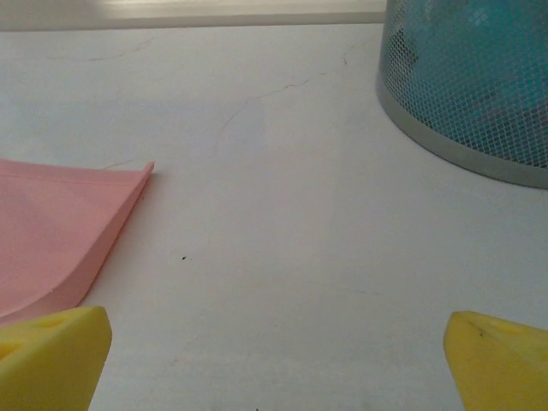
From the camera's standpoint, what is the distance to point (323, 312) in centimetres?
17.1

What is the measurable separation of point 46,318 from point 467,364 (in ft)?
0.341

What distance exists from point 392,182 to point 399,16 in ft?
0.339

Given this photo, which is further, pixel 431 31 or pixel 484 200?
pixel 484 200

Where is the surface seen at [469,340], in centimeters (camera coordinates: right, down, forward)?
(4.8, 3.3, 8.2)

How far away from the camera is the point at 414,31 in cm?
19.7

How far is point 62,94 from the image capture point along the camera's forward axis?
12.25 inches

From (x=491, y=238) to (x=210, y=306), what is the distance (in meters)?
0.162

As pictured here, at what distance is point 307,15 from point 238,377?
38.3 centimetres

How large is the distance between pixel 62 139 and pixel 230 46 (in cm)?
18.4

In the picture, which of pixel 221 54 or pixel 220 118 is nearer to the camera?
pixel 220 118

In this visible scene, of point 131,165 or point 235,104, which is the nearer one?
point 131,165

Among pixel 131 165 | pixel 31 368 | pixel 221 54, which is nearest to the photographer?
pixel 31 368

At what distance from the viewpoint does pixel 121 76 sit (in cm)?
32.4

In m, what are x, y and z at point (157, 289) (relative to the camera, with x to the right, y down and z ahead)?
(-0.063, 0.046, 0.184)

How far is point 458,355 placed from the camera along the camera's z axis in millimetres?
86

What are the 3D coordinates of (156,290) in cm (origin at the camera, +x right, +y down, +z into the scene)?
(-6.4, 4.7, 18.4)

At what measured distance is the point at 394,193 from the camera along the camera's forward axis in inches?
8.44

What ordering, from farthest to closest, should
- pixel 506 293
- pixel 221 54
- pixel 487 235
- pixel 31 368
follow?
pixel 221 54 → pixel 487 235 → pixel 506 293 → pixel 31 368

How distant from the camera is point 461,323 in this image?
86mm

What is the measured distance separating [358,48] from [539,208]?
214 mm

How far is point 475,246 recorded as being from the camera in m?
0.188

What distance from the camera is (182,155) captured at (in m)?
0.249
